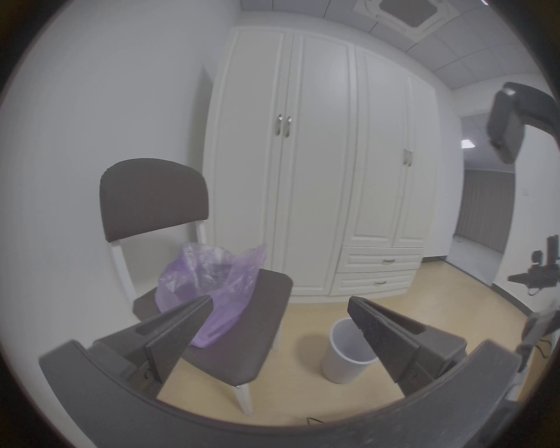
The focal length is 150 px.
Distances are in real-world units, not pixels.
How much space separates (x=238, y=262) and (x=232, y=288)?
96 millimetres

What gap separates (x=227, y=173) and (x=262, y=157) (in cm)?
18.9

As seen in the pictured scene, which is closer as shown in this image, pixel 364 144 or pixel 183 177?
pixel 183 177

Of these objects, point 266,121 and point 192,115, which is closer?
point 266,121

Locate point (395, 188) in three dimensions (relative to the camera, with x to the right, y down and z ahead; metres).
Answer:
(0.716, -0.227, 0.779)

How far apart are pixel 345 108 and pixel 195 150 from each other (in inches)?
37.03

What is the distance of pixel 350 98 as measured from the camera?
63.6 cm

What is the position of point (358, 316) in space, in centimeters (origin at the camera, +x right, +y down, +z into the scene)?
(5.0, 5.7, 8.0)

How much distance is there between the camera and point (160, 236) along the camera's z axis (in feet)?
2.152

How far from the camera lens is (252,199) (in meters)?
0.753

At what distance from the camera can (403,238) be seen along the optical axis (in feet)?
2.851

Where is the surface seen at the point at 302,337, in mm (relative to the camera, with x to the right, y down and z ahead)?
(119, 603, 687)

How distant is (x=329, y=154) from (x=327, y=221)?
35.6 cm

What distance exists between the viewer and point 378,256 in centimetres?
87.9

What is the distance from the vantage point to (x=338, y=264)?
88.0 cm

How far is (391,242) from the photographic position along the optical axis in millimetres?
869

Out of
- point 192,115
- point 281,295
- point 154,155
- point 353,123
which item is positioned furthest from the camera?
point 192,115

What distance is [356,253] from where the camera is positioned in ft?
2.825

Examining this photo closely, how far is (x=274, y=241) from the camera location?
0.816m

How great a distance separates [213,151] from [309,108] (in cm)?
53.7

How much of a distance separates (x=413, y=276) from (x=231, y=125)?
166.4 centimetres

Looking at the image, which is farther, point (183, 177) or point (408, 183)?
point (408, 183)

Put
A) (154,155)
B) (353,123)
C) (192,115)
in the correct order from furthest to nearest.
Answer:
(192,115), (353,123), (154,155)
